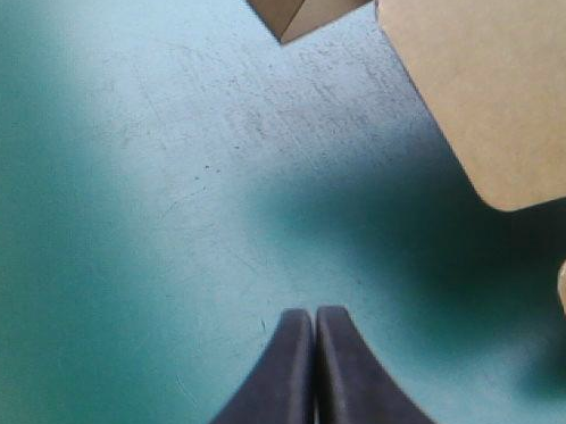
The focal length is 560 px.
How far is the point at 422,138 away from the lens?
43.2 cm

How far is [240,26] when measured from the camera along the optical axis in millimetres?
578

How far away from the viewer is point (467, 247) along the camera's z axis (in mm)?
355

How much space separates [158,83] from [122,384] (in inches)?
11.56

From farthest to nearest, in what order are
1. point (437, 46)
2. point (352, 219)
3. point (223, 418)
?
1. point (352, 219)
2. point (437, 46)
3. point (223, 418)

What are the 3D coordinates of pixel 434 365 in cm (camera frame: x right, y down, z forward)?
(8.2, 8.3, 30.3)

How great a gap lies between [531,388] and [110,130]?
363 mm

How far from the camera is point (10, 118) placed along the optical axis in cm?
49.6

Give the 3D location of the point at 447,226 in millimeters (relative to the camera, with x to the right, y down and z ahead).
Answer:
(109, 10, 368)

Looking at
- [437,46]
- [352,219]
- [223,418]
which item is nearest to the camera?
[223,418]

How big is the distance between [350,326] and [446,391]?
0.212 metres

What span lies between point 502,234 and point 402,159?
9.5cm

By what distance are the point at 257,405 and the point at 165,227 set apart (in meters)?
0.320

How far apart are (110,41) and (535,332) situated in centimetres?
47.5

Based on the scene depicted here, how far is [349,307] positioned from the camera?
0.333 metres

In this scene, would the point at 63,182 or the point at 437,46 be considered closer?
the point at 437,46

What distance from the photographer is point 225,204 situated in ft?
1.319

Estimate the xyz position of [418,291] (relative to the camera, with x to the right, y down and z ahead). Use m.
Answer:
(0.082, 0.048, 0.336)

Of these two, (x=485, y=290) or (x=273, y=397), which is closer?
(x=273, y=397)

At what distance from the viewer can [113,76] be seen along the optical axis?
52.9cm

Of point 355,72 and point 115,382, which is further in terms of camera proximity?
point 355,72

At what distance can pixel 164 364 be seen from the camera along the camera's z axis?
31.9 cm

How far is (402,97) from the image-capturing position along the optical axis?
471mm
